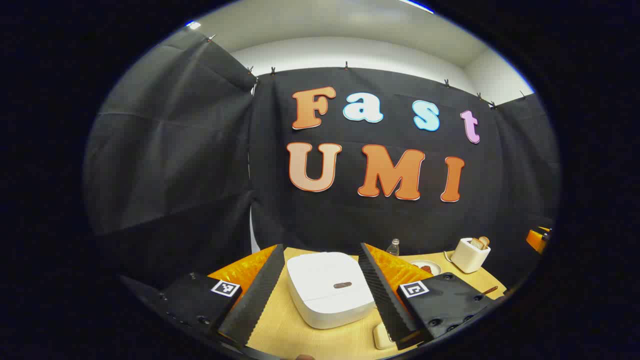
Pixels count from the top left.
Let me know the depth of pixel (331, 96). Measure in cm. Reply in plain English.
The estimated depth of pixel (331, 96) from the camera is 87.7 cm.
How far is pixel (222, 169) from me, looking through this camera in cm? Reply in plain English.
The distance between the lens and pixel (222, 169) is 74.8 cm.
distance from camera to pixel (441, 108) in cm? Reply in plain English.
The distance from the camera to pixel (441, 108) comes out to 71.1 cm.
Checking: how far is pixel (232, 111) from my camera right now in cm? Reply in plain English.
Looking through the camera, pixel (232, 111) is about 77.4 cm away.
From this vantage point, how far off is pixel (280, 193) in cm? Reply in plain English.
Pixel (280, 193) appears at a camera distance of 103.1 cm.
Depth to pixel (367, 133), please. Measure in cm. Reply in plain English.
The photo places pixel (367, 133) at a depth of 83.6 cm.
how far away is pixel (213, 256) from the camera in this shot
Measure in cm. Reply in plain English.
Seen from the camera, pixel (213, 256) lies at a depth of 61.3 cm.
